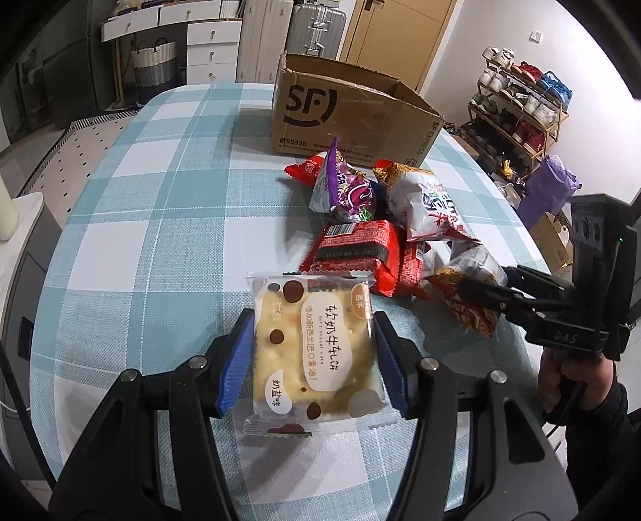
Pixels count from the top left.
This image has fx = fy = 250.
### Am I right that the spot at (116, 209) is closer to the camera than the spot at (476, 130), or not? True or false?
True.

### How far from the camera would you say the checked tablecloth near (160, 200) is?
Approx. 21 cm.

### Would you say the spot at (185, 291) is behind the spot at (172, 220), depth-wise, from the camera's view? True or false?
False.

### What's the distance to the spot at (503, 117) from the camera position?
Approx. 112 cm.

